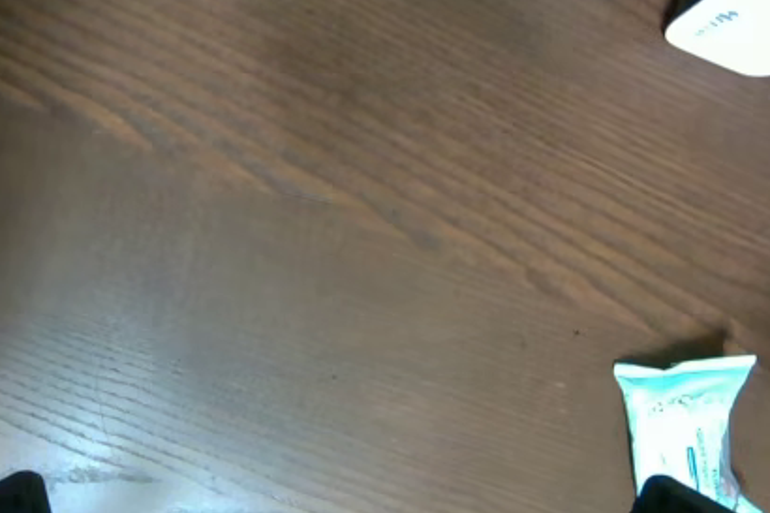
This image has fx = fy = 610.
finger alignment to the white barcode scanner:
25.2 cm to the right / 6.7 cm up
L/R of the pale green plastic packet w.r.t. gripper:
right
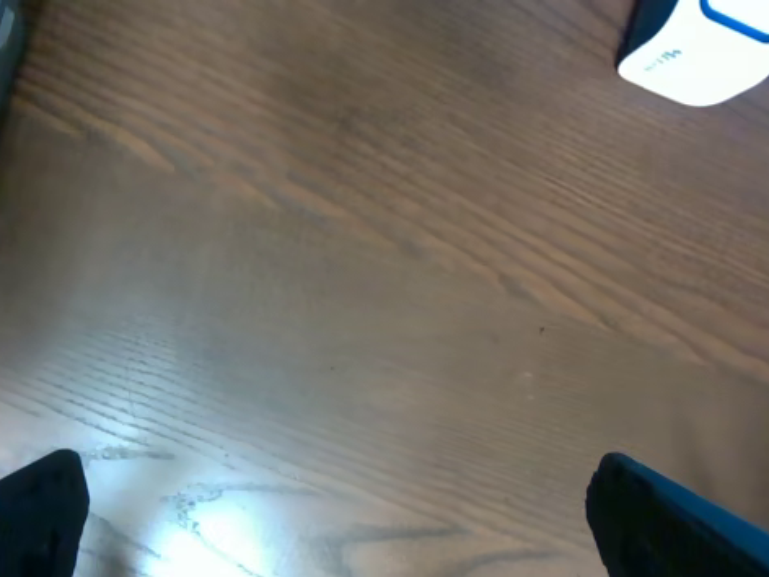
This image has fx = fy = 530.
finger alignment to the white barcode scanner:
25.0 cm to the right / 6.7 cm up
